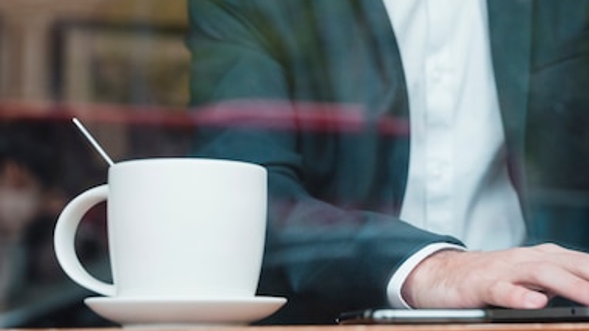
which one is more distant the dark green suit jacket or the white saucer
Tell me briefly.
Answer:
I'd go with the dark green suit jacket.
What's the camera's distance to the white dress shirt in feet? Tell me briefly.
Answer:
6.0 ft or so.
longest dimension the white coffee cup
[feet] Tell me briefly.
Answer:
My estimate is 0.4 ft.
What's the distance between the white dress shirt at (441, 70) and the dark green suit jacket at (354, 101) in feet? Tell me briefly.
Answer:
Straight line: 0.3 ft.
